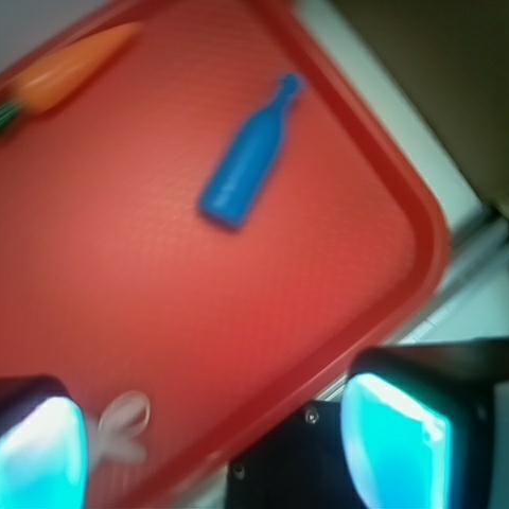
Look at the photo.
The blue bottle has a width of three centimetres.
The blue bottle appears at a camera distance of twenty-three centimetres.
